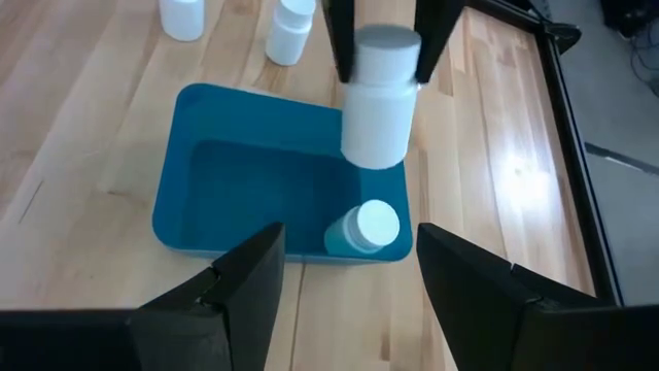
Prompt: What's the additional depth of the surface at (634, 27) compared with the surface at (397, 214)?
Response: 238cm

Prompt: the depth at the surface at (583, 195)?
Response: 44cm

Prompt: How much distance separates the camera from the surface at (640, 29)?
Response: 266cm

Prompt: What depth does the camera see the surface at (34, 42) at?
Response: 29cm

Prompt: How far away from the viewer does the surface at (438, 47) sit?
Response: 16cm

